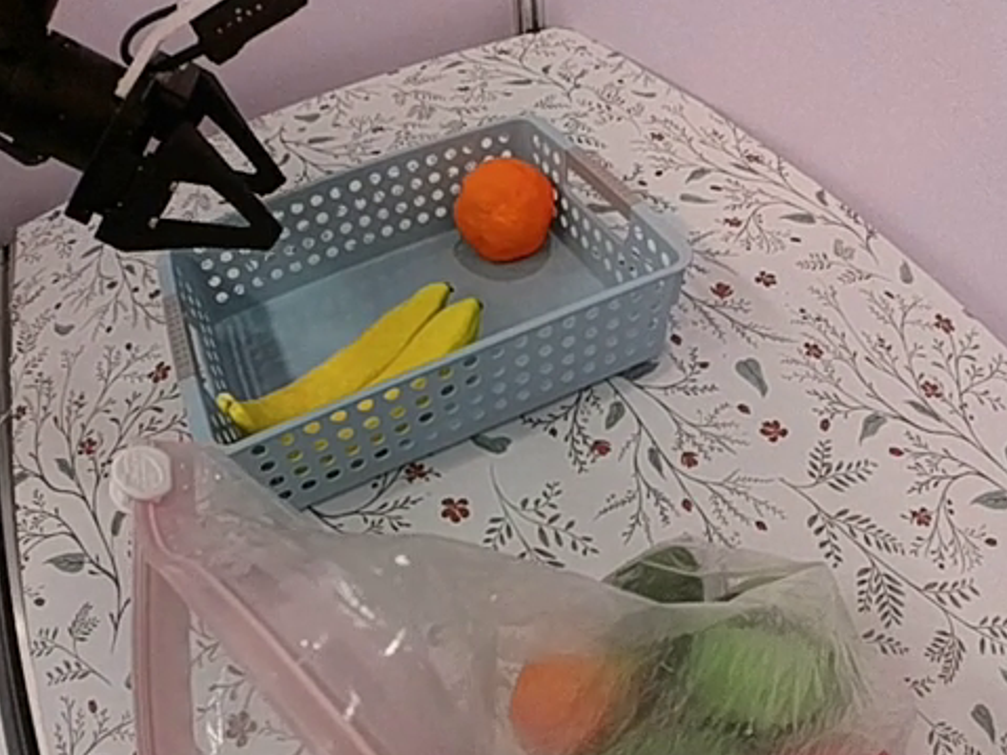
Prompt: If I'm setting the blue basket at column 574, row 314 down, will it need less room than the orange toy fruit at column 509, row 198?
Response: No.

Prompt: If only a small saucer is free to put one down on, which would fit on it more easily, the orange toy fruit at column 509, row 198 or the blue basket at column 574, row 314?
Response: The orange toy fruit.

